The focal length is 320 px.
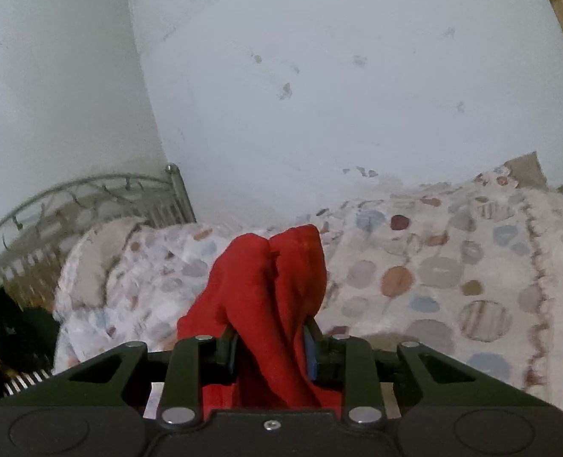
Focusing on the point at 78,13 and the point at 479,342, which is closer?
the point at 479,342

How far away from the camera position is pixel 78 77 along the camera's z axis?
1475mm

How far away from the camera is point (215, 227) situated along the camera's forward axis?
0.92 metres

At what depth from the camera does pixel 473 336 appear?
1.162 ft

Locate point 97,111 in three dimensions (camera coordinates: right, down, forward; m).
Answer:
(-1.094, -0.720, 1.591)

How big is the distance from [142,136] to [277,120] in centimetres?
92.5

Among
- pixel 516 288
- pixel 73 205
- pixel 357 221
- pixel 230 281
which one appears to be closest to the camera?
pixel 230 281

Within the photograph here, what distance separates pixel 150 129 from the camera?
1.92 metres

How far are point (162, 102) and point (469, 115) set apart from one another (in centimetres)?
179.4

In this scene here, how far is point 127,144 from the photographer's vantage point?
1763mm

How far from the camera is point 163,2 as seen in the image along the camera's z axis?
1.62 metres

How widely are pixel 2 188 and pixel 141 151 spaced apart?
92.7 centimetres

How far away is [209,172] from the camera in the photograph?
189.6 centimetres

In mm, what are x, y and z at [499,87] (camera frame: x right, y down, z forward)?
(896, -596, 989)

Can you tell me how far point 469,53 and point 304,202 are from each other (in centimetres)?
109.8

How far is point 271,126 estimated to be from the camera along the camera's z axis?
1.59 m

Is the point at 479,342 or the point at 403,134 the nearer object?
the point at 479,342

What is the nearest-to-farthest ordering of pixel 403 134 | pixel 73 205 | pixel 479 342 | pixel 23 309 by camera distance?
pixel 479 342 < pixel 23 309 < pixel 403 134 < pixel 73 205

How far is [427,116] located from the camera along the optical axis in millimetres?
1203

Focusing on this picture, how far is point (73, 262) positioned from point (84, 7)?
72.14 inches

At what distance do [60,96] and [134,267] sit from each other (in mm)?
1283

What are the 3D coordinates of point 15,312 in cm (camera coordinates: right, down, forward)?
(-102.8, 30.7, 87.6)

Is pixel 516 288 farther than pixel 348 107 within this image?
No
